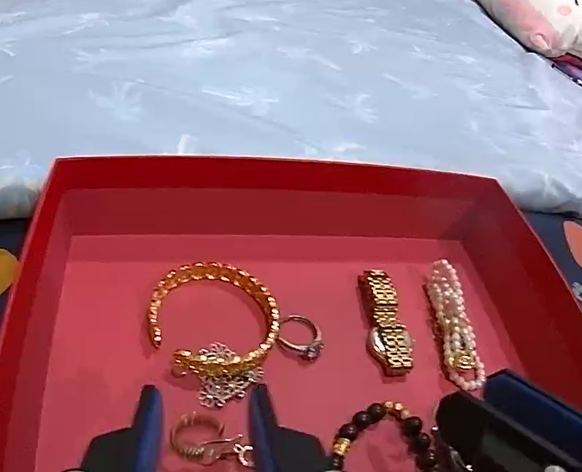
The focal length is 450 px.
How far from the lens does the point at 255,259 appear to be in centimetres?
22.7

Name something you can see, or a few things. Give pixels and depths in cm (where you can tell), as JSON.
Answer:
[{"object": "gold watch", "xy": [388, 324], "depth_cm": 20.6}, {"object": "ring", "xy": [299, 334]}, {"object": "pink plush pillow", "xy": [548, 10]}, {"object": "gold bangle", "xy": [212, 308]}, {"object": "gold hook earring", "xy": [196, 437], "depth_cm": 15.6}, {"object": "pearl bracelet", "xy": [453, 324]}]

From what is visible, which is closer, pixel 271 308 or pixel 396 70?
pixel 271 308

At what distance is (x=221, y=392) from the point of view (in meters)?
0.17

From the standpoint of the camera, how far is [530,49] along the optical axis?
728 millimetres

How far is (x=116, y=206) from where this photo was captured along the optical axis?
207 millimetres

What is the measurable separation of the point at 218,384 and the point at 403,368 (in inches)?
3.27

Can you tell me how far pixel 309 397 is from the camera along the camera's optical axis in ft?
0.59

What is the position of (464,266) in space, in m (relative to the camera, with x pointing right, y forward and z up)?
(0.106, 0.259, -0.016)

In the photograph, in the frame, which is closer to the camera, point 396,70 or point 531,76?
point 396,70

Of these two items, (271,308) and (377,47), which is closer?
(271,308)

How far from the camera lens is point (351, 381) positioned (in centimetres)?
18.9

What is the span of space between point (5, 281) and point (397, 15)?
2.036ft

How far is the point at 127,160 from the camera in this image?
0.639ft

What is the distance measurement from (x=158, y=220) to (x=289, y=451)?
6.13 inches

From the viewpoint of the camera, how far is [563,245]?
302 millimetres

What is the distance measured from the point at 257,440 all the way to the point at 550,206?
0.32 m

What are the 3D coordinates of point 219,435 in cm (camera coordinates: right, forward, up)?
(-2.6, 15.8, -7.6)
